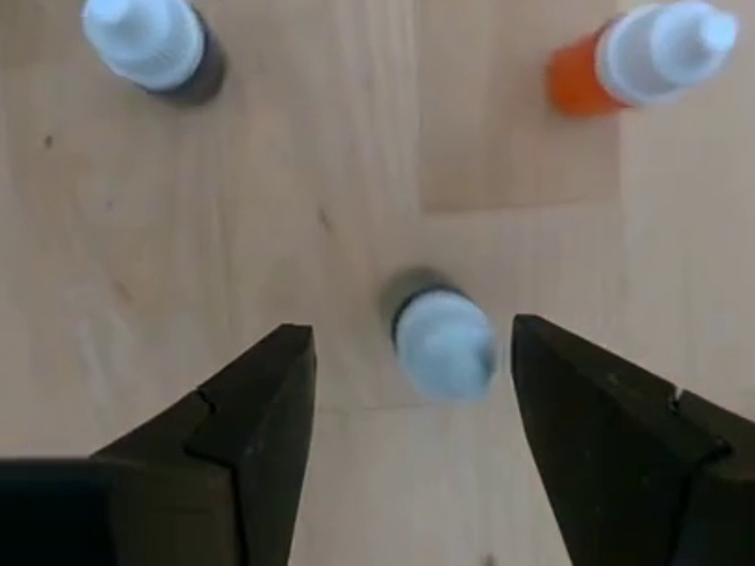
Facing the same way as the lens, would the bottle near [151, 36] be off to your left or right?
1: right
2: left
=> 2
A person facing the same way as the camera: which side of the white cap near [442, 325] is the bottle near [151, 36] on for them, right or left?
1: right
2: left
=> 2
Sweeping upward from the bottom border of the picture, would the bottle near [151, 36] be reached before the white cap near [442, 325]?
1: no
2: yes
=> 1
